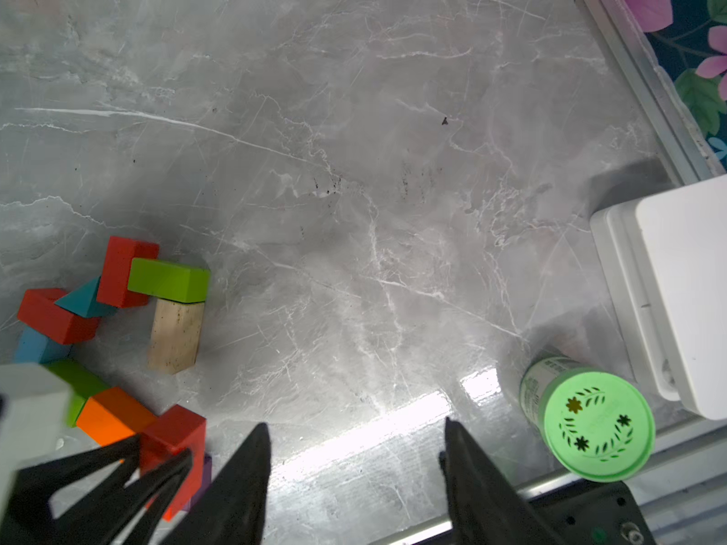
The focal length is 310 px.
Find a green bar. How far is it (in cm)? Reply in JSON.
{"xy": [161, 279], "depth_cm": 28.1}
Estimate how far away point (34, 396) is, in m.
0.119
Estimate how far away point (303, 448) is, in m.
0.286
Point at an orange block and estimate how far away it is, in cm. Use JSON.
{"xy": [113, 417], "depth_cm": 28.5}
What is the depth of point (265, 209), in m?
0.298
